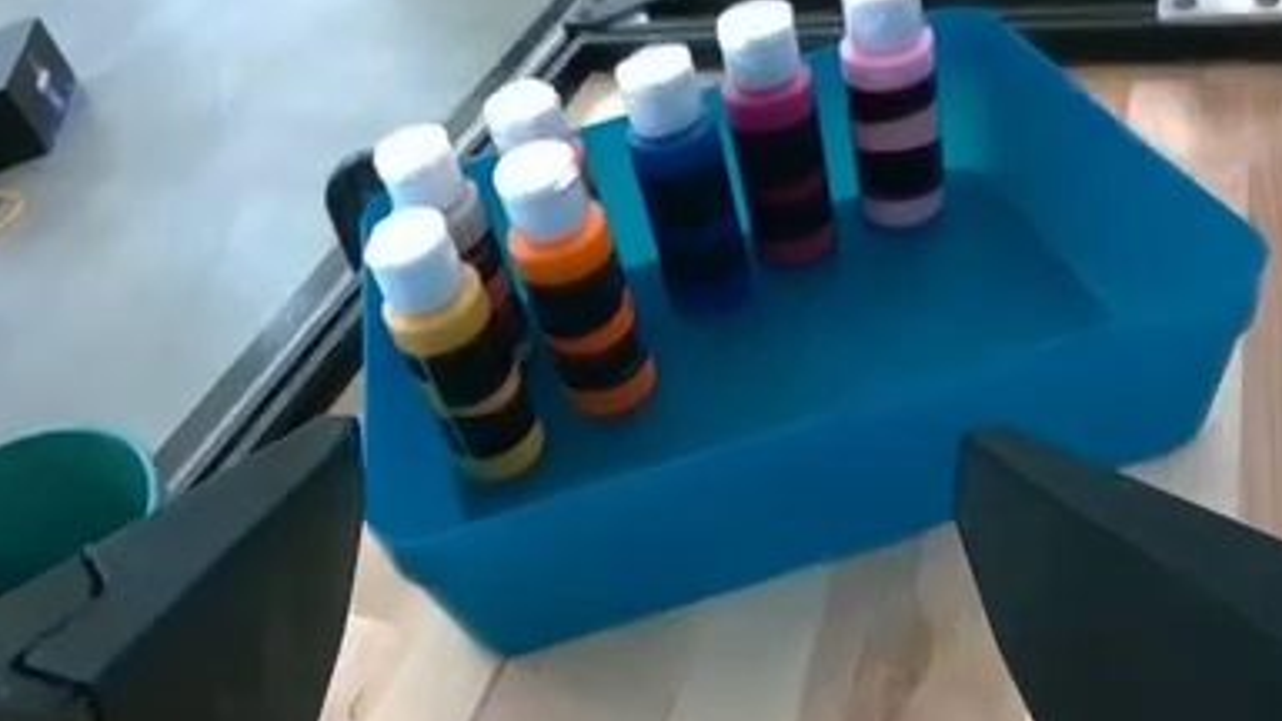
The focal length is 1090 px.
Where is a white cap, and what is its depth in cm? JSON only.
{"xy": [656, 78], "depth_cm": 37.1}
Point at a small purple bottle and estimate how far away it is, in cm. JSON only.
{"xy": [772, 118], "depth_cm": 38.8}
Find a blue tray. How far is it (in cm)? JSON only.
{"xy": [1039, 302], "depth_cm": 37.9}
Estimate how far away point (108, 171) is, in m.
2.70
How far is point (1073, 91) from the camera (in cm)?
35.7
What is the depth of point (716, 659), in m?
0.31
